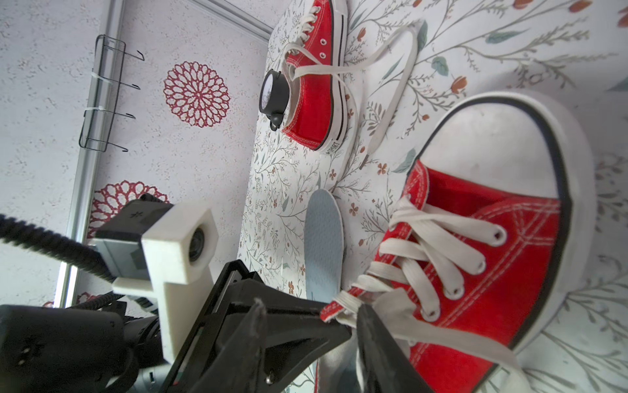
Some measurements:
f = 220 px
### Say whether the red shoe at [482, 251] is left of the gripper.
nope

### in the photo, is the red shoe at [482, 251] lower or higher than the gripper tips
The red shoe at [482, 251] is higher in the photo.

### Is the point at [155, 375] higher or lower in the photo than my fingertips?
In the photo, the point at [155, 375] appears lower than the fingertips.

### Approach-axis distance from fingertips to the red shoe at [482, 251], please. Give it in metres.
The red shoe at [482, 251]: 0.021 metres.

